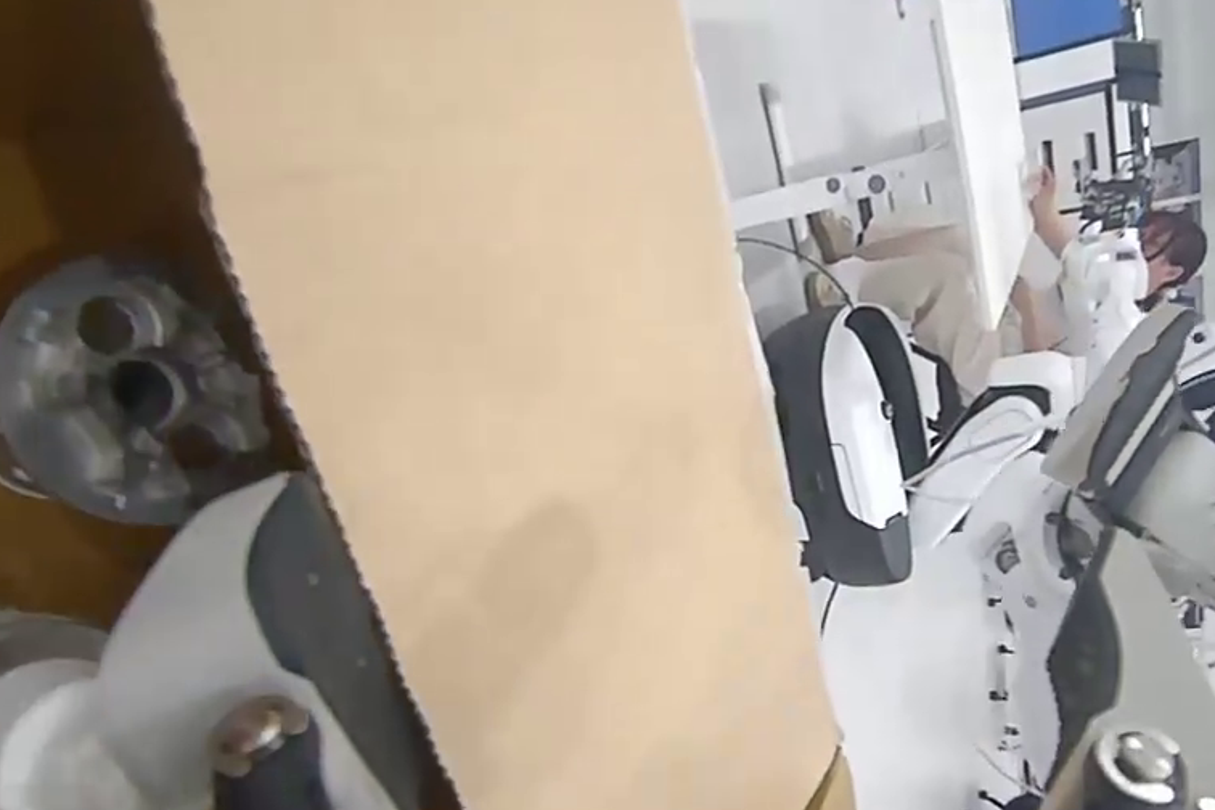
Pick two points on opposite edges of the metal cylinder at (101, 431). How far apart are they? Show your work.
Real size ≈ 5.6 cm
Endpoints: (47, 497), (202, 310)
Size in the image = √((202 − 47)² + (497 − 310)²) = 243 px
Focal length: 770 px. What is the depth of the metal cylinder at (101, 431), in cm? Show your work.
Depth = focal length × real size / size in the image = 770 × 5.6 / 243 = 17.7 cm
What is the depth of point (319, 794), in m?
0.071
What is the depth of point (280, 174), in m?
0.096
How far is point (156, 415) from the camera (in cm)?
17.9
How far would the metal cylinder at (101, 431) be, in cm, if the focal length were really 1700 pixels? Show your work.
Depth = focal length × real size / size in the image = 1700 × 5.6 / 243 = 39.2 cm
